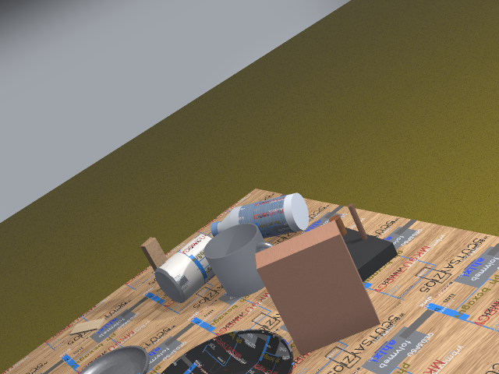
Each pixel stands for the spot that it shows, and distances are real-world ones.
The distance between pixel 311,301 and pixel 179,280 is 33.4 centimeters.
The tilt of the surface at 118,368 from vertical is 90 degrees.
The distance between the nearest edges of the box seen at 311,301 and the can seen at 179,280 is 27.0 centimeters.
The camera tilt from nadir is 69 degrees.
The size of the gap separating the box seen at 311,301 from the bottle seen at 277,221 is 28.3 centimeters.
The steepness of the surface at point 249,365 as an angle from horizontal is 1 degree.
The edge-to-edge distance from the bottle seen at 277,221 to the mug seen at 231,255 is 5.6 centimeters.
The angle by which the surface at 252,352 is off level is 31 degrees.
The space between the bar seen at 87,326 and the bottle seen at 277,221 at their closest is 24.8 centimeters.
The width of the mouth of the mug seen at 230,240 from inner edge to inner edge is 9.4 centimeters.
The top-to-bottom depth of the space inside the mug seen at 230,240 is 7.6 centimeters.
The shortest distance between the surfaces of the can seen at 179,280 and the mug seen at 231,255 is 1.7 centimeters.
